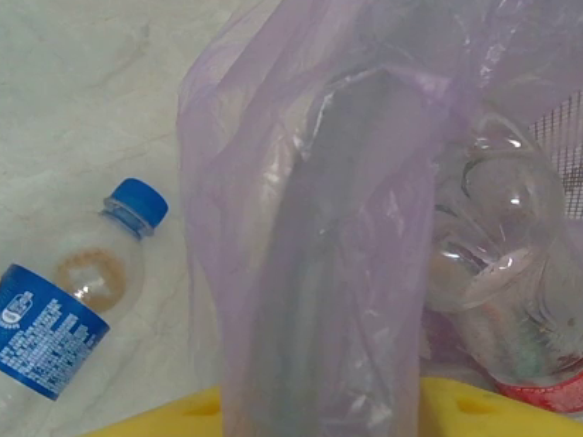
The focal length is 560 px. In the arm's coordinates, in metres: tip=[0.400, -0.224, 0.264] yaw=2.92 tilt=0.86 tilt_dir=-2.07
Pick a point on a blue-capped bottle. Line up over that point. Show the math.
Blue-capped bottle: pixel (24, 338)
Going straight down, the gripper lands at: (204, 411)
Gap right in the picture ~ -0.086 m
Gap up in the picture ~ 0.030 m
Picture right, in the arm's axes = (cos(yaw), sin(yaw)) = (cos(2.92), sin(2.92)) = (-0.976, 0.220)
Picture up, in the arm's axes = (-sin(yaw), cos(yaw)) = (-0.220, -0.976)
Move = gap right * picture right + gap up * picture up = -0.086 * (-0.976, 0.220) + 0.030 * (-0.220, -0.976) = (0.077, -0.048) m
Target = tip + move = (0.400, -0.224) + (0.077, -0.048) = (0.477, -0.272) m
Distance to move = sqrt(0.077**2 + (-0.048)**2) = 0.091 m
Lined up before moving (within 0.02 m)? 0.091 >= 0.02, so no
